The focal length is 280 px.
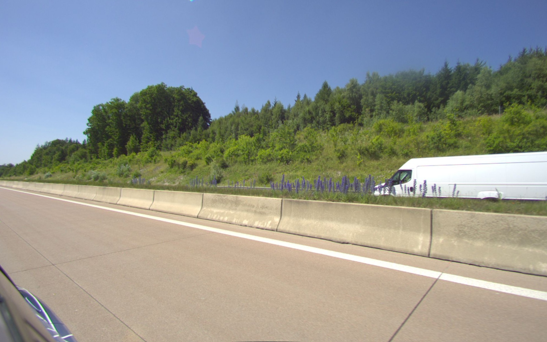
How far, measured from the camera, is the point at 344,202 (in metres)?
6.26

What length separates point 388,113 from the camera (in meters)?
57.4

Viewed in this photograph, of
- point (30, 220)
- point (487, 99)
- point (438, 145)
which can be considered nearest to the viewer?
point (30, 220)

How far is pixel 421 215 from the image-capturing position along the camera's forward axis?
17.1ft

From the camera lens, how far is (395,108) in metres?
53.2

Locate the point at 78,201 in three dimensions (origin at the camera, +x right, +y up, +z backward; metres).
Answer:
(-11.23, -1.82, -16.76)

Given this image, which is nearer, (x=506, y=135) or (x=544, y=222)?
(x=544, y=222)

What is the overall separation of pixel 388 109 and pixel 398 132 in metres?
19.4

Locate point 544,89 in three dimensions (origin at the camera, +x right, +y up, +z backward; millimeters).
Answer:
(44014, 12474, -45497)

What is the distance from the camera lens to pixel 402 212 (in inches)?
215

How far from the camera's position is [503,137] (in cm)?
2717

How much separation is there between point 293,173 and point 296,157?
4.54 meters

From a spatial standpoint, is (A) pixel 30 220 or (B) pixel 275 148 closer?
(A) pixel 30 220

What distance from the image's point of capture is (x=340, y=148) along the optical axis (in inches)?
1544

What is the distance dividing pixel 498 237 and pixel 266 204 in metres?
4.94

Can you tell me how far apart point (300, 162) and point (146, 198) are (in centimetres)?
3067

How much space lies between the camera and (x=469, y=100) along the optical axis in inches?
1866

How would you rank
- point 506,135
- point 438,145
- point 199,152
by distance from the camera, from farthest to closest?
point 199,152, point 438,145, point 506,135

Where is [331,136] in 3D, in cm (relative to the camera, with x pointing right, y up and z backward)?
(1090, 572, -4973)

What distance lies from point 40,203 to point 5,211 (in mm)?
4005

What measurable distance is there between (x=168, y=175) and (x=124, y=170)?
22.7 m

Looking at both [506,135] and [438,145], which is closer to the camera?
[506,135]

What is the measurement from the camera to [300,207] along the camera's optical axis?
23.0 ft
